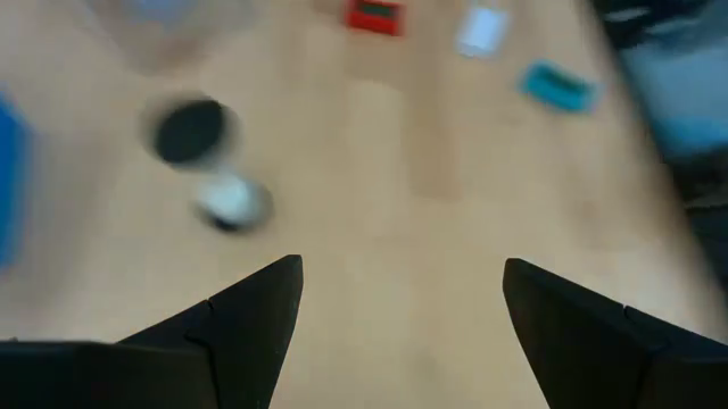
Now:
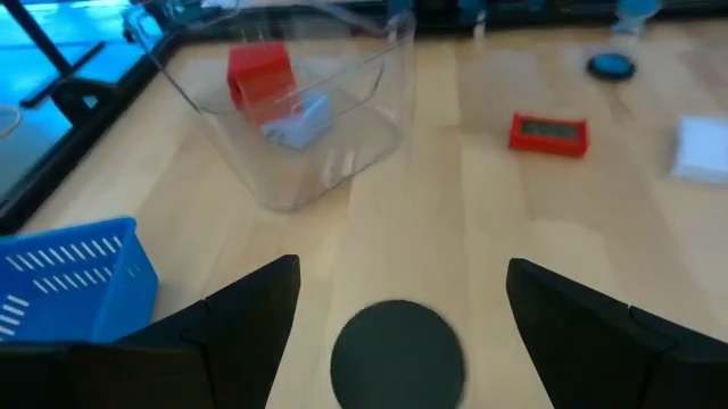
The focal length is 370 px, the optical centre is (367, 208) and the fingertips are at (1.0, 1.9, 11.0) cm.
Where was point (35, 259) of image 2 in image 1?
out of view
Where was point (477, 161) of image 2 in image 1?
[319, 37]
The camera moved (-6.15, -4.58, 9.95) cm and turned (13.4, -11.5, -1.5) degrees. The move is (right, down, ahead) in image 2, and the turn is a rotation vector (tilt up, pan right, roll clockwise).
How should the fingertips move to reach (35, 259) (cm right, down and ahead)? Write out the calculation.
Same point in image 1: out of view, so can't triangulate
Depth ≈ 24.5 cm
Right of the camera ≈ -22.3 cm
Down from the camera ≈ 3.4 cm
Offset = (right, down, depth) − fingertips = (-22.3, 3.4, 24.5) − (1.0, 1.9, 11.0) = (-23.3, 1.5, 13.5) cm
Between the fingers? no
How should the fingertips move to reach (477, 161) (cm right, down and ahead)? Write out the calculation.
Same point in image 1: (319, 37)
Lens distortion: small
Corrected for the turn = (319, 37) rotated by (-13.4, 11.5, 1.5) degrees = (398, 134)
Shift in x = 398 − 477 = -79 px
Pixels from centre = 398 − 367 = 31 px
Depth = (focal length × move right − pixels from centre × move ahead) / shift = (370 × (-6.15) − 31 × 9.95) / (-79) = (-2275.5 − 308.45) / (-79) = -2583.95 / (-79) = 32.7 cm
Right of the camera = (x − centre x) × depth / focal length = (477 − 367) × 32.7 / 370 = 9.7 cm
Down from the camera = (y − centre y) × depth / focal length = (161 − 208) × 32.7 / 370 = -4.2 cm
Offset = (right, down, depth) − fingertips = (9.7, -4.2, 32.7) − (1.0, 1.9, 11.0) = (8.7, -6.1, 21.7) cm
Between the fingers? no
